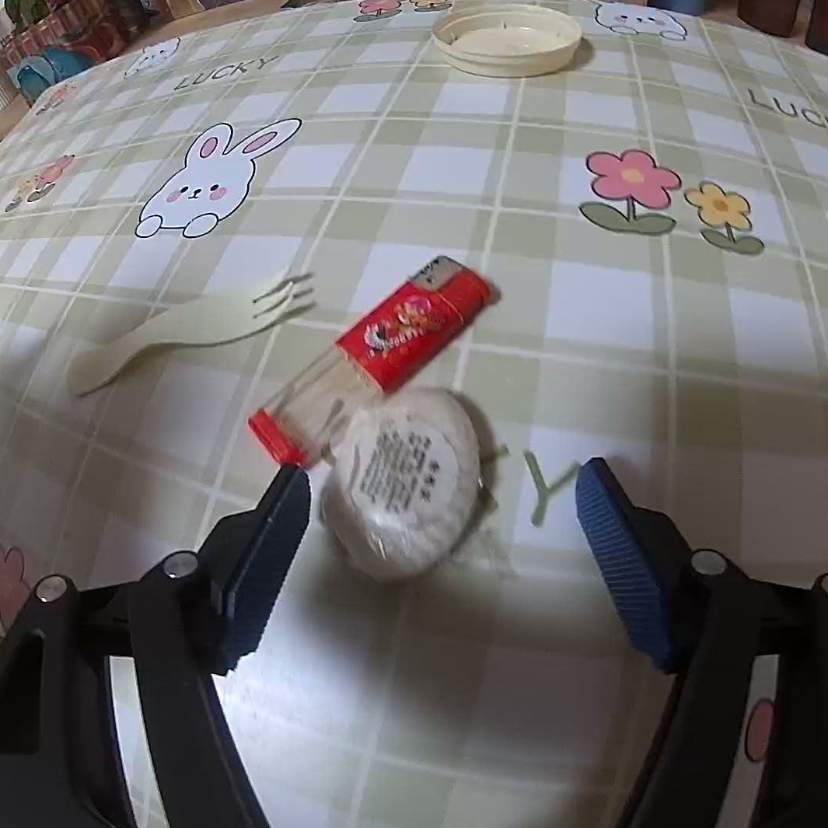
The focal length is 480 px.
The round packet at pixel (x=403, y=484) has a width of 0.038 metres.
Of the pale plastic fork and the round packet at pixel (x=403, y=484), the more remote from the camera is the pale plastic fork.
